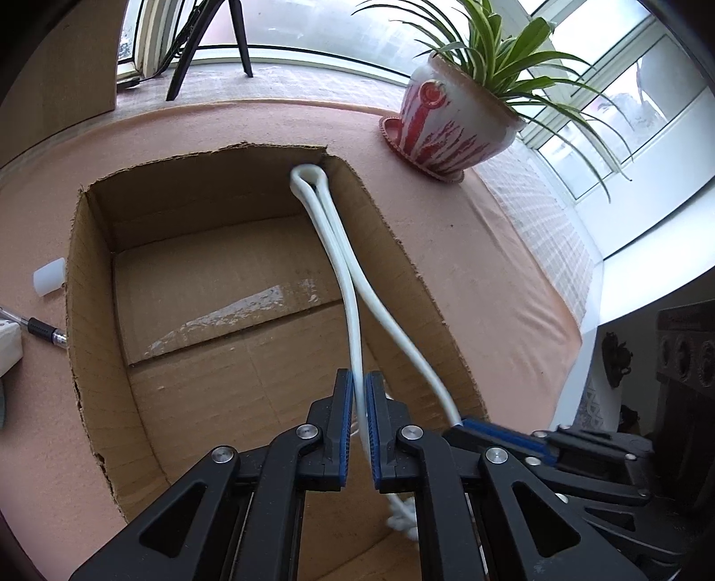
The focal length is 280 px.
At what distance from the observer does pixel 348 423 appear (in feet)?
0.277

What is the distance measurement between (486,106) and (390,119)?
0.173 meters

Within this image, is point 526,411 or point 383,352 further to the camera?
point 526,411

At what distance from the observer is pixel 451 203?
0.336 meters

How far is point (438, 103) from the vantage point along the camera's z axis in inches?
9.69

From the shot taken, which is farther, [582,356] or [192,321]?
[582,356]

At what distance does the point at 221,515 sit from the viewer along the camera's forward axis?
0.045 metres

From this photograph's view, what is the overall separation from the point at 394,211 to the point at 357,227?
109 mm

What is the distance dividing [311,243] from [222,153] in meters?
0.096

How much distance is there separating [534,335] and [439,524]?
34.3cm

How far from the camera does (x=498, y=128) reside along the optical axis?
0.245m

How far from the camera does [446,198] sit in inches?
13.17

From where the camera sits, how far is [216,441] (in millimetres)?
125

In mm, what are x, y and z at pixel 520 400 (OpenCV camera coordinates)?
(178, 108, 251)

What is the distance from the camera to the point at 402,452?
0.237ft

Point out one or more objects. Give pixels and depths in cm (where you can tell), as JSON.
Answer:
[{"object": "tripod", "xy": [241, 40]}, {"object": "pen", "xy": [42, 330]}, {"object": "white cable", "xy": [340, 250]}, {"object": "red-and-white plant pot", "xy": [447, 121], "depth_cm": 25.6}, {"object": "open cardboard box", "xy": [90, 287]}, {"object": "white cap", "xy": [48, 276]}]

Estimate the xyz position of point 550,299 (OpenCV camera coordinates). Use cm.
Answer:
(31.9, -0.5, 37.7)

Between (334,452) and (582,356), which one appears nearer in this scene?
(334,452)
